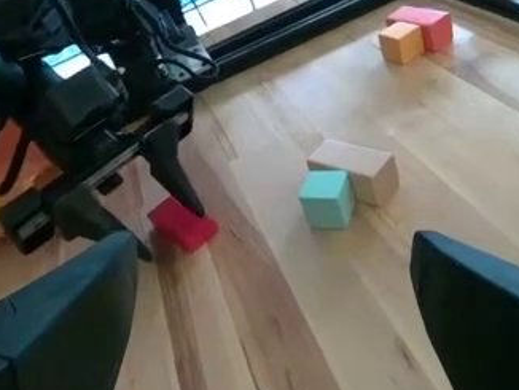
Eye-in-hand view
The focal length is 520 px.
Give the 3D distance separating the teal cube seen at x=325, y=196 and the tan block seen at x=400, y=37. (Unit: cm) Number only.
22.7
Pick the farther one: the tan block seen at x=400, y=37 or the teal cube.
tan block
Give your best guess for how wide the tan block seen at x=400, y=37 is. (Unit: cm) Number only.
4.1
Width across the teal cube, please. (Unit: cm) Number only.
4.0
